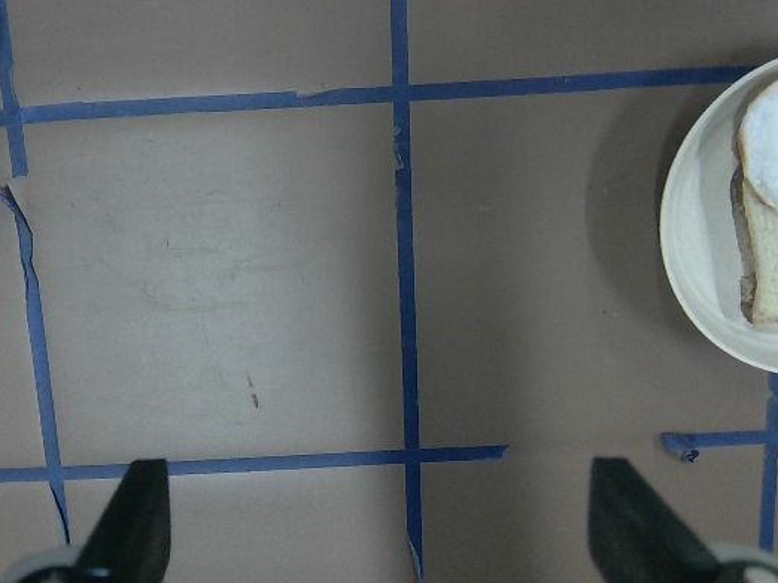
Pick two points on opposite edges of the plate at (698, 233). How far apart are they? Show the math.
Physical size ≈ 15.6 cm
Edge pixels: (725, 91), (725, 351)
Apparent size = 351 − 91 = 260 px
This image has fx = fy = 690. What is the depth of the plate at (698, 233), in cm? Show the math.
Distance = focal length × physical size ÷ apparent size = 690 × 15.6 ÷ 260 = 41.4 cm
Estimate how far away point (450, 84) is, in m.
0.424
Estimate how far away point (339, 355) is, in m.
0.452
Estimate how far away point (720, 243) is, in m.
0.431
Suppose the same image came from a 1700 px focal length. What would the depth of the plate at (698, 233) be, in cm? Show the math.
Distance = focal length × physical size ÷ apparent size = 1700 × 15.6 ÷ 260 = 102.0 cm
